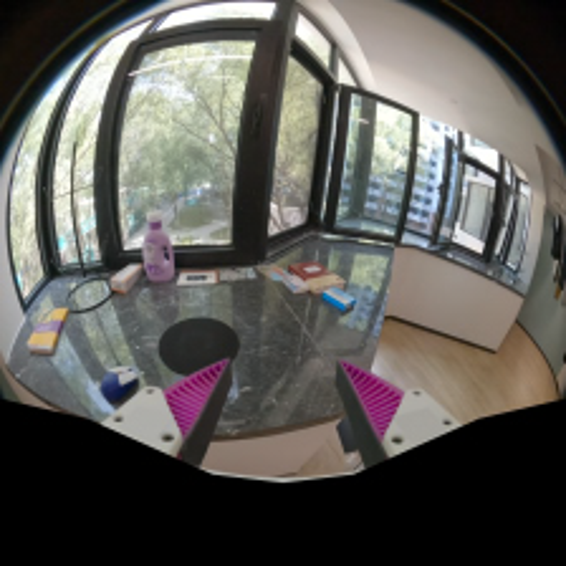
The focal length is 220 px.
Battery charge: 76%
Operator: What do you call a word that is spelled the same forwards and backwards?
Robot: It is called a palindrome.
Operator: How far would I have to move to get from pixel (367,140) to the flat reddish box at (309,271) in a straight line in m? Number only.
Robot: 1.08
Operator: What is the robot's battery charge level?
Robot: The battery charge is at 76%.
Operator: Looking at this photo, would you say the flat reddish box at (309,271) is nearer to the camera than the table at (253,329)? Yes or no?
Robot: no
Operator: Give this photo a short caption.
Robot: A gripper reaching toward a cluttered stone counter beside sunny windows.
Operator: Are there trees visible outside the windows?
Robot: Yes, there are.
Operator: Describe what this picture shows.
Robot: A gripper with two magenta-ribbed fingers faces a dark marbled counter by large windows, with a purple bottle, small boxes and a round black mat on it.
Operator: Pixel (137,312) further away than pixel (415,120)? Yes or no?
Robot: no
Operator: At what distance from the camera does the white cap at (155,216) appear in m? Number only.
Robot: 0.67
